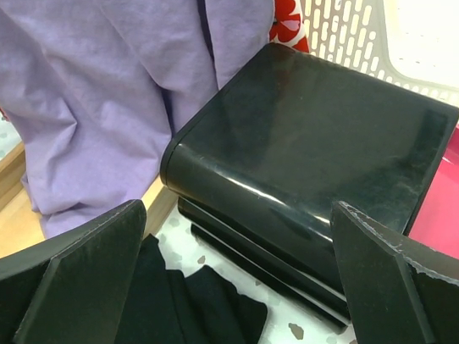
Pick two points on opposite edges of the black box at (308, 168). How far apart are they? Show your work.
Real size ~ 18.9 cm
Edge pixels: (196, 114), (415, 220)
Apparent size = sqrt((415 - 196)**2 + (220 - 114)**2) = 243 px
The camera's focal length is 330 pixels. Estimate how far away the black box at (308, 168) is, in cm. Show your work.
Depth = focal length * real size / apparent size = 330 * 18.9 / 243 = 25.7 cm
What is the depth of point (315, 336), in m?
0.342
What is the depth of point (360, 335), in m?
0.108
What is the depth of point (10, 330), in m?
0.066
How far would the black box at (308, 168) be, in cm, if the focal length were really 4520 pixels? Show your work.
Depth = focal length * real size / apparent size = 4520 * 18.9 / 243 = 351.6 cm
